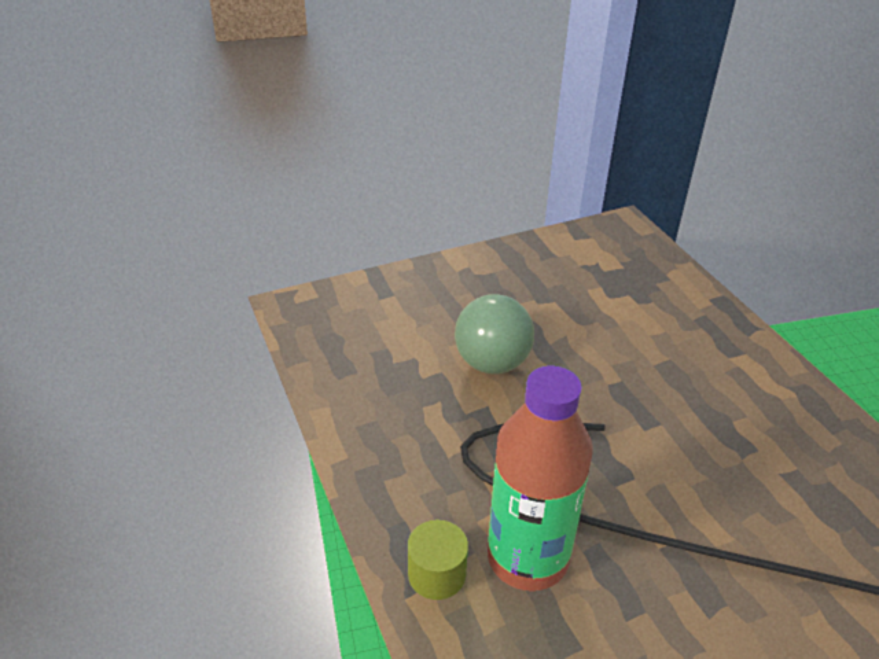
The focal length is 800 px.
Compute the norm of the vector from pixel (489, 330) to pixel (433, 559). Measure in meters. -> 0.201
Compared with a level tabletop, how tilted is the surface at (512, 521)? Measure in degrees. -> 90
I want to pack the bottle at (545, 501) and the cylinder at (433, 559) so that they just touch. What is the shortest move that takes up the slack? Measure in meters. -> 0.017
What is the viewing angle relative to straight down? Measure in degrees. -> 49
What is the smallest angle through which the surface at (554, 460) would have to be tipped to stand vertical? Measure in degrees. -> 25
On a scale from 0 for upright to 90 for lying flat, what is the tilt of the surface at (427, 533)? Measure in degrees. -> 90
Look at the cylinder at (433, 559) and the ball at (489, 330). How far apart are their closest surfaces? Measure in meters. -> 0.159
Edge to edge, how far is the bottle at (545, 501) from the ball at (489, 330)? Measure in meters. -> 0.130
